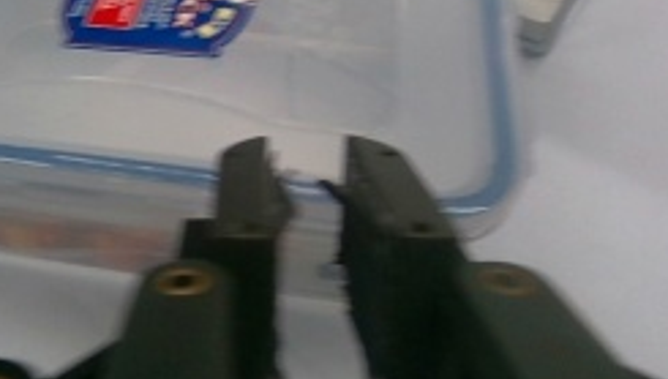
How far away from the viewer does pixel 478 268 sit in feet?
0.257

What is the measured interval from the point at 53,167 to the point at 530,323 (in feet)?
0.346

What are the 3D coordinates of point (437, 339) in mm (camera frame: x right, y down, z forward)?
(13, 19, 81)

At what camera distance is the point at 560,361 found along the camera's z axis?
2.45 inches

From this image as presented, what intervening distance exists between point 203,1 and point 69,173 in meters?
0.061

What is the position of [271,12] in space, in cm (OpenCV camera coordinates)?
(-1.7, -4.9, 16.1)

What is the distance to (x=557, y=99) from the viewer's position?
0.794ft

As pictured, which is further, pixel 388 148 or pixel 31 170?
pixel 31 170

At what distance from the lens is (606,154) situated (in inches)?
9.02

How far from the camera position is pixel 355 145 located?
0.105m

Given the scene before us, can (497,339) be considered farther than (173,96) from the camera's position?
No

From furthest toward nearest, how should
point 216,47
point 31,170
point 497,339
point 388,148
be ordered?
point 216,47
point 31,170
point 388,148
point 497,339

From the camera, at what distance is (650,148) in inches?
9.15

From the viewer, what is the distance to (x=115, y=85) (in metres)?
0.143

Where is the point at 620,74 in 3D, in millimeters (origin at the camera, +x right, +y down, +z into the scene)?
(114, -47, 252)

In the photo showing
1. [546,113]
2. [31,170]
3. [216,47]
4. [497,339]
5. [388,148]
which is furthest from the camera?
[546,113]

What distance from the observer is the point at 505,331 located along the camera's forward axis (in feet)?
0.218

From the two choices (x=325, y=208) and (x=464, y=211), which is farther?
(x=464, y=211)

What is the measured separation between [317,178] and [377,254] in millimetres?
34

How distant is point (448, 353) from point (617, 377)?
0.071 ft

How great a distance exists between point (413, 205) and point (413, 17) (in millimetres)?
94

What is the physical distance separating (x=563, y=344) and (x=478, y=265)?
1.6 centimetres

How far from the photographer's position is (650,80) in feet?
0.824
